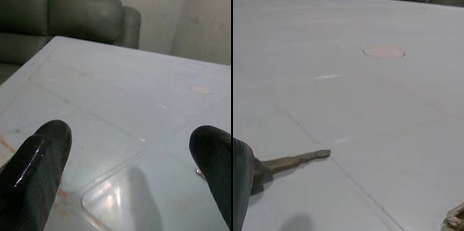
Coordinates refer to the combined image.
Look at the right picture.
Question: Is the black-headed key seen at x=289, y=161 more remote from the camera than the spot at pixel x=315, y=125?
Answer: No.

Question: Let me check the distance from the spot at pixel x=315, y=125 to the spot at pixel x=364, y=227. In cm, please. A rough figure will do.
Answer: 10 cm.

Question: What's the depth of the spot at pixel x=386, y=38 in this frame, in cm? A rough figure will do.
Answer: 47 cm.

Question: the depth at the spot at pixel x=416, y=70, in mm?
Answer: 361 mm.

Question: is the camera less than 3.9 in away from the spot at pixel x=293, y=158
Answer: No.

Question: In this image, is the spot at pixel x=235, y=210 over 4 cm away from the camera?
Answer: Yes.

